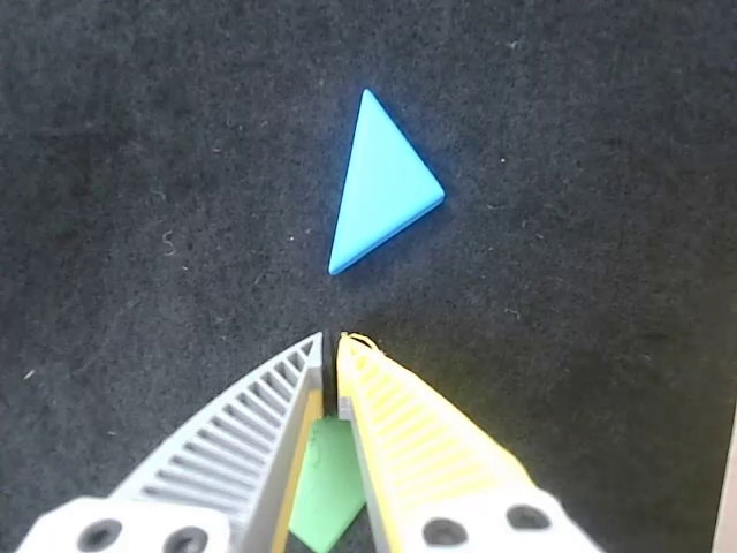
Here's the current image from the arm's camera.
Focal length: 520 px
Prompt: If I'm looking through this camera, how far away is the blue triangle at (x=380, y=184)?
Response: Roughly 12.6 cm

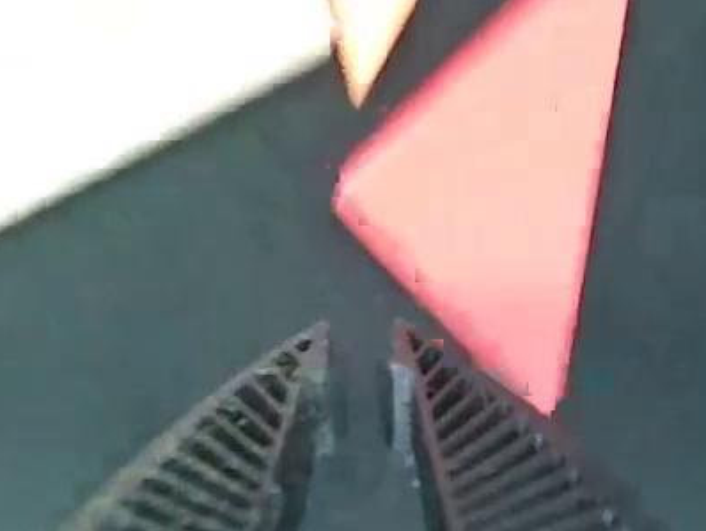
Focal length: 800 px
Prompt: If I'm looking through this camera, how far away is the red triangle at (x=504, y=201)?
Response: Roughly 16.2 cm

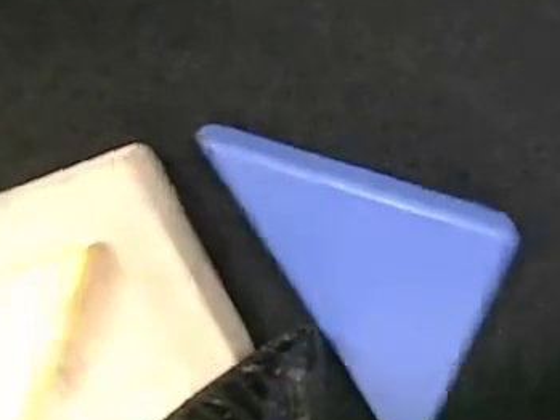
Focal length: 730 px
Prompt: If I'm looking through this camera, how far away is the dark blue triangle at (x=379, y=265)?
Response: Roughly 11.6 cm

